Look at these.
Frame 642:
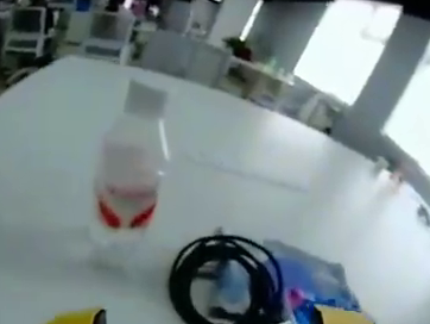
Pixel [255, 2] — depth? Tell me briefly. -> That's 4.860 m.
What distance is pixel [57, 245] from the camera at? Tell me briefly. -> 0.213 m.
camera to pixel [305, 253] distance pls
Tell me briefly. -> Its depth is about 0.338 m.
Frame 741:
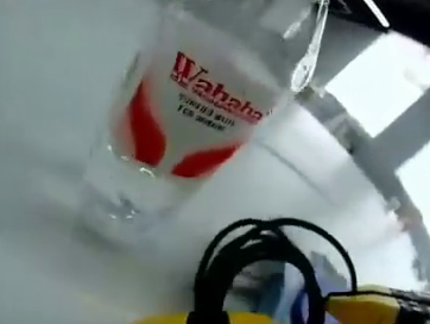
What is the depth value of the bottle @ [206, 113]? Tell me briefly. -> Maybe 0.081 m.
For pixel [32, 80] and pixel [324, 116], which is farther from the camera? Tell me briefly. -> That's pixel [324, 116].
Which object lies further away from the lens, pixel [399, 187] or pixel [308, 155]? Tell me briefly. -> I'd go with pixel [399, 187].
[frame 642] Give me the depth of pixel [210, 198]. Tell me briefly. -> Maybe 0.384 m.
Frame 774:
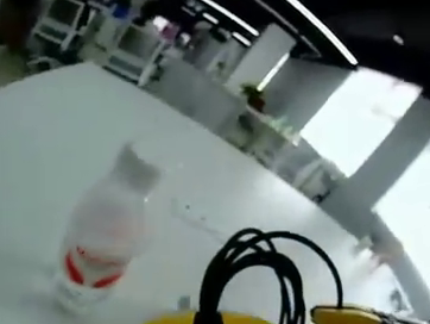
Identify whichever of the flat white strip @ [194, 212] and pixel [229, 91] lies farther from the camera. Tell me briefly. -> Pixel [229, 91], it's more distant.
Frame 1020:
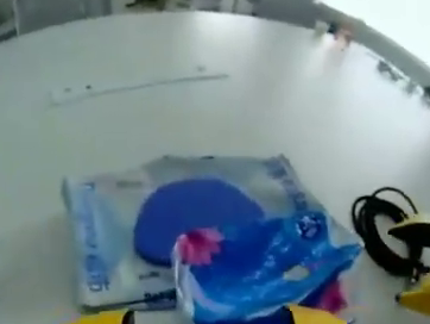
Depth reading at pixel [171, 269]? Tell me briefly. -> Around 0.166 m.
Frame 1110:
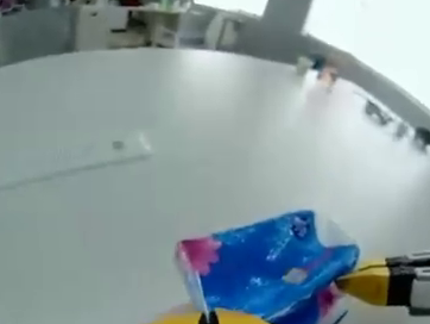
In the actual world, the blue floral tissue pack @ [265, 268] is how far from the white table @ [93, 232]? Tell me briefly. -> Around 0.165 m, point to point.
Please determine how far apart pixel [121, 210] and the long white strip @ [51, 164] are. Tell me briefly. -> My estimate is 0.124 m.
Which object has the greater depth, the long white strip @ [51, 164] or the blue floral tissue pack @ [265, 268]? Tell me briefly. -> The long white strip, I'd say.
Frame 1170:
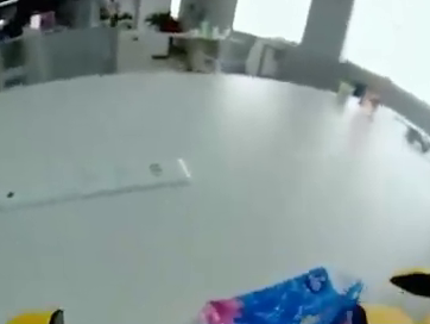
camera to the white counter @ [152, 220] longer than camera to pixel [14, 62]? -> No
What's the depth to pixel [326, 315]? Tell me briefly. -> It's 0.154 m away.
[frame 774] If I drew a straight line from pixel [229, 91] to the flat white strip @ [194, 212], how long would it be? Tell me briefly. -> Roughly 0.951 m in a straight line.
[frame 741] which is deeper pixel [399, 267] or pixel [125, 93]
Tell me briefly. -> Pixel [399, 267] is farther.
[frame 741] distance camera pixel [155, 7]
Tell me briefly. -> The depth is 0.661 m.
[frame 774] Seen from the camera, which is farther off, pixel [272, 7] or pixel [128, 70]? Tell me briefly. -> That's pixel [272, 7].
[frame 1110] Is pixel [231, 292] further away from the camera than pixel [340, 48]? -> No
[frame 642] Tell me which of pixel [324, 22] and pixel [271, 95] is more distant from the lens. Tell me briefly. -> Pixel [324, 22] lies farther out.
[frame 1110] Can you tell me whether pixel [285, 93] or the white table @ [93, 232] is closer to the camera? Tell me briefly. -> The closer one is the white table @ [93, 232].
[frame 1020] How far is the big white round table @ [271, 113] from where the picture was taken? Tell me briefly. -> The depth is 0.364 m.
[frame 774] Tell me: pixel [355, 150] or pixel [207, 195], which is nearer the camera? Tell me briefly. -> Pixel [207, 195] is closest.
